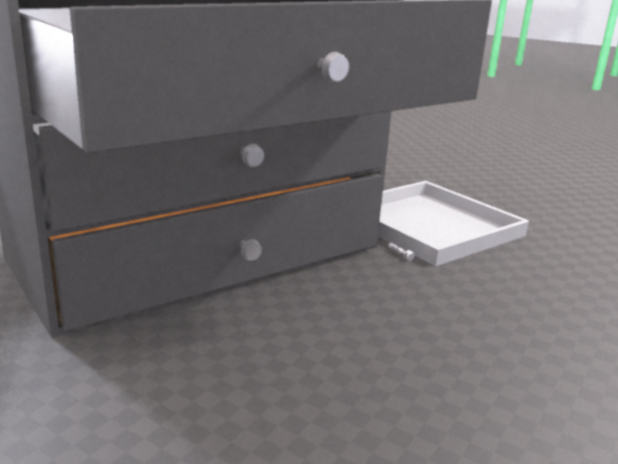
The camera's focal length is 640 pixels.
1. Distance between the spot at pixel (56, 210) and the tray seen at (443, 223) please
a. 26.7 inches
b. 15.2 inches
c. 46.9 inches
a
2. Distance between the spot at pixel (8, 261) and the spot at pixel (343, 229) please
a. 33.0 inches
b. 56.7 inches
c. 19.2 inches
c
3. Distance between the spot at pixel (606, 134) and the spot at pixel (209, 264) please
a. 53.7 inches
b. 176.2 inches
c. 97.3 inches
a
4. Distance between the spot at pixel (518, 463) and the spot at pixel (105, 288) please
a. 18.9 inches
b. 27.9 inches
a
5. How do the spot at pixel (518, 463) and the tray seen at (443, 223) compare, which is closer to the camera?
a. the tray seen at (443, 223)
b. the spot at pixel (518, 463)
b
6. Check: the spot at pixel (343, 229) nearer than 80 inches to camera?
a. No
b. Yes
b
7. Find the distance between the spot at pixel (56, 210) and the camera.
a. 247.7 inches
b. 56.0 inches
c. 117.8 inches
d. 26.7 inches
d
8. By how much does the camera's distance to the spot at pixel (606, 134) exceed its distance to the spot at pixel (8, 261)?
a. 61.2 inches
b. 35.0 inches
b
